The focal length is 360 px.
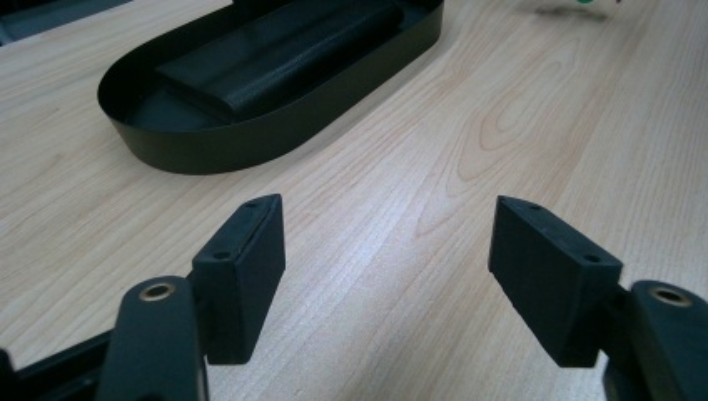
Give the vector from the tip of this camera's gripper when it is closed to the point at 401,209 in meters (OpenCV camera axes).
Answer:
(0.015, -0.003, 0.073)

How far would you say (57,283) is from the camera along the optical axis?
0.167 meters

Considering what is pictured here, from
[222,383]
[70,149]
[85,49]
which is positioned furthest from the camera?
[85,49]

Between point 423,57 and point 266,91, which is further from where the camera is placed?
point 423,57

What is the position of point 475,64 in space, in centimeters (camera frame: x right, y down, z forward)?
(9.3, -10.6, 28.0)

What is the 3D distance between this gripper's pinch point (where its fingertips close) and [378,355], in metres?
0.057

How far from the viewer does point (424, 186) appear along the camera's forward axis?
196 mm

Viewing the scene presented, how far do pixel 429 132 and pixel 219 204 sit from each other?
13.2 centimetres

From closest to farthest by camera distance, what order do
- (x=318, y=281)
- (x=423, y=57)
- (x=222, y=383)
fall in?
(x=222, y=383)
(x=318, y=281)
(x=423, y=57)

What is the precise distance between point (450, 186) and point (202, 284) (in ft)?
0.493

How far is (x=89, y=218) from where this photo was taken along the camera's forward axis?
0.636ft

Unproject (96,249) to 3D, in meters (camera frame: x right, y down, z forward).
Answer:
(-0.129, 0.024, 0.179)

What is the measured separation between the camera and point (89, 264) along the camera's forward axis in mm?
173

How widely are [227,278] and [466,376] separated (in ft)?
0.332

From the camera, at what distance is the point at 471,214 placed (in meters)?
0.181

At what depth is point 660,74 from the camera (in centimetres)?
25.3

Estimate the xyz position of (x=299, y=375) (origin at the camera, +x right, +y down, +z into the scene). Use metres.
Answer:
(-0.020, 0.065, 0.135)

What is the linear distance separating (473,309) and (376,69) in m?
0.175

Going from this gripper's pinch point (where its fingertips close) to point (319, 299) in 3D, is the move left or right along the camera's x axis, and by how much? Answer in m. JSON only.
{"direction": "left", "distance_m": 0.024}

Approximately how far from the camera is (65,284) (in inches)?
6.54

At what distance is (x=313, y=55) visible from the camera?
261 millimetres

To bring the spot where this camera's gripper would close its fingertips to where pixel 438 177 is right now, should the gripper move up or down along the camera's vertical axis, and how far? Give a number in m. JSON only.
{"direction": "up", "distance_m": 0.020}

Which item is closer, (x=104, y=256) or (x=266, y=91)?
(x=104, y=256)

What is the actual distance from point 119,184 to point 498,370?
0.217 m

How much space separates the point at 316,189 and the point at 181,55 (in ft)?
0.576

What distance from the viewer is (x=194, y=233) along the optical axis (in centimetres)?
18.4
